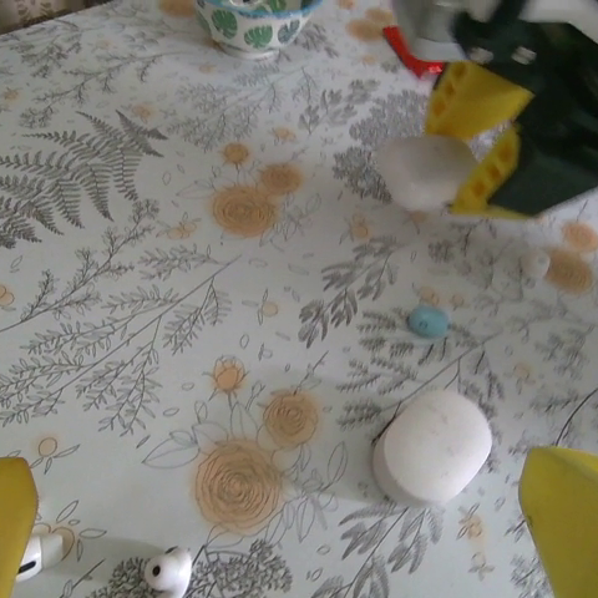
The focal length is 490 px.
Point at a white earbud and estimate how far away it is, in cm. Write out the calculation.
Position in the image: (167, 573)
Edge pixels: (145, 572), (191, 572)
Apparent size = 191 - 145 = 46 px
True size ≈ 1.8 cm
Depth = focal length · true size / apparent size = 490 · 1.8 / 46 = 19.2 cm
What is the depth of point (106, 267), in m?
0.281
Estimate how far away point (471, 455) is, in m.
0.217
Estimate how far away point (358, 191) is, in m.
0.344
